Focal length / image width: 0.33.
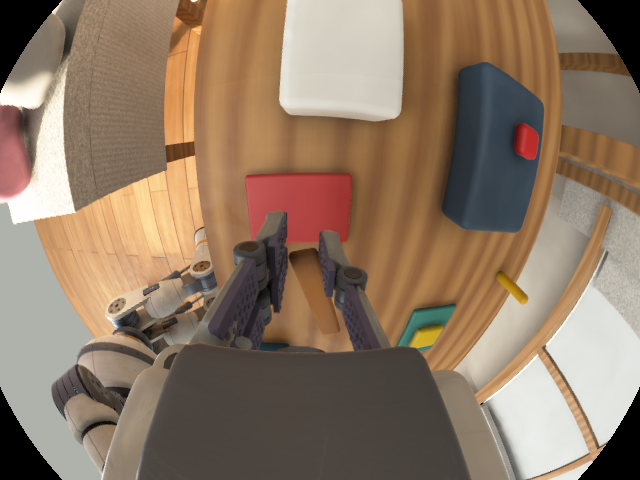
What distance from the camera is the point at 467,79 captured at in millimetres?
132

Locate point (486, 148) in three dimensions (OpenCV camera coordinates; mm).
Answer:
(152, -84, 139)

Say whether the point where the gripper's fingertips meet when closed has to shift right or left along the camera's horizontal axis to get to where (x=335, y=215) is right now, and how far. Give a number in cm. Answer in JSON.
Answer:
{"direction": "right", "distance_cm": 2.6}

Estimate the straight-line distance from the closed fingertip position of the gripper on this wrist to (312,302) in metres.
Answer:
0.068

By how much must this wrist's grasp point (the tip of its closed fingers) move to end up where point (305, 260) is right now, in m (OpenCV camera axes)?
(0.000, 0.005, 0.017)

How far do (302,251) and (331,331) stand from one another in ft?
0.396

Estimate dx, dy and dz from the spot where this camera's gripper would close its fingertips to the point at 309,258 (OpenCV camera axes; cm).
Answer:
(0.3, 0.4, 1.6)

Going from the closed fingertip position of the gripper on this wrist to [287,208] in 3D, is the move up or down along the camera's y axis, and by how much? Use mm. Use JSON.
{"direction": "up", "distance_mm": 40}

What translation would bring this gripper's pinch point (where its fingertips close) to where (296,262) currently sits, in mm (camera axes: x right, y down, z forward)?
(-6, 7, 18)

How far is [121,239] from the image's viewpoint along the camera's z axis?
0.957m

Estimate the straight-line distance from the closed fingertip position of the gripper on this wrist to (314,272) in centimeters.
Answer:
3.0

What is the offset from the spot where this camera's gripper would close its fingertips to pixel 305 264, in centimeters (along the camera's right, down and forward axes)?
(0.0, 0.8, 2.0)

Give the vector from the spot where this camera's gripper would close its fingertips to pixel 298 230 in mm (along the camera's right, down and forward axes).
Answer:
(-11, -19, 85)

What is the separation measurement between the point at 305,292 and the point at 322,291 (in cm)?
1.4

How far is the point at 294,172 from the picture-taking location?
0.647 feet

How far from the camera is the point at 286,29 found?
95 mm

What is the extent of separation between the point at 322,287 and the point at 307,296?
0.69 inches

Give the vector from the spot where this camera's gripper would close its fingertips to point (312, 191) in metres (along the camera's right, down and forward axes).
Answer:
(0.004, -0.056, 0.067)

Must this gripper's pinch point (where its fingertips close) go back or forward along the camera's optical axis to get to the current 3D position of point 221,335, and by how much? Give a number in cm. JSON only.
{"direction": "back", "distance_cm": 8.0}

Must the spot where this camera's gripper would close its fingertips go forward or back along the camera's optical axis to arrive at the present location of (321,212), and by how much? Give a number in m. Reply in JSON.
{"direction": "forward", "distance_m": 0.078}
